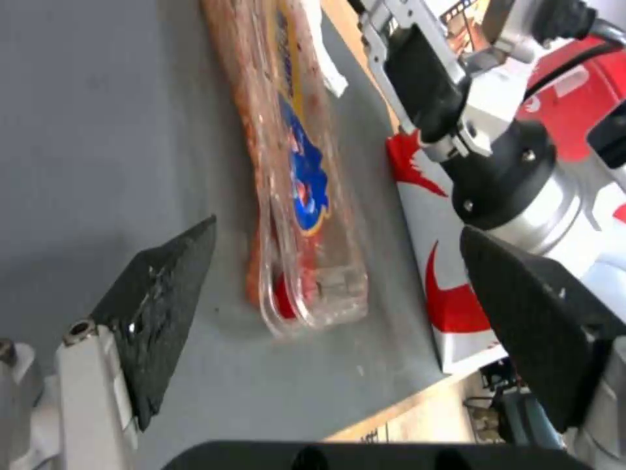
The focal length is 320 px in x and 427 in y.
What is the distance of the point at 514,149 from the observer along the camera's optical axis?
221 mm

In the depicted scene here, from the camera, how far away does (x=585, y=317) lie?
2.98 inches

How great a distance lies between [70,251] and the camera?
113 mm

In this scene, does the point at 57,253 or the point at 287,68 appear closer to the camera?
the point at 57,253

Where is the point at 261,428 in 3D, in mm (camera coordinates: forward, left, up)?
(162, 27, -74)

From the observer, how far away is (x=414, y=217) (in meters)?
0.482

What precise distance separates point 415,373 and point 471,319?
109 mm

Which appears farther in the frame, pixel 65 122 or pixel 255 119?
pixel 255 119

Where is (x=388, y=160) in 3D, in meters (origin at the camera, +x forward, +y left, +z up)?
(0.526, -0.124, 0.094)

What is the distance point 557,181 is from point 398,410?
0.193 m

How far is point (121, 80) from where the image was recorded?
149 mm

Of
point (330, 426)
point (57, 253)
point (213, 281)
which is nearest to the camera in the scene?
point (57, 253)

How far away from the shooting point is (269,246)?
0.169m

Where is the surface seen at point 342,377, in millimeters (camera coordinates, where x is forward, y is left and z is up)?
(237, -21, -79)

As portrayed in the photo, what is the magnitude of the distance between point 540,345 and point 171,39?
8.06 inches

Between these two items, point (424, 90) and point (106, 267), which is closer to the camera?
point (106, 267)

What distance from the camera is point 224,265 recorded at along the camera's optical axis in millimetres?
172

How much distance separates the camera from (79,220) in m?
0.118

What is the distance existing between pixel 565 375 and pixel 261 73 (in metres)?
0.180

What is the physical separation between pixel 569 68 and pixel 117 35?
1.365 ft

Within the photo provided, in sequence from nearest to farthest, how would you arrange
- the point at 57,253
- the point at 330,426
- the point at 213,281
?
the point at 57,253 → the point at 213,281 → the point at 330,426

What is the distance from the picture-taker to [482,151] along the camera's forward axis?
205 mm

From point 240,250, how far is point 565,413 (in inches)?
6.00
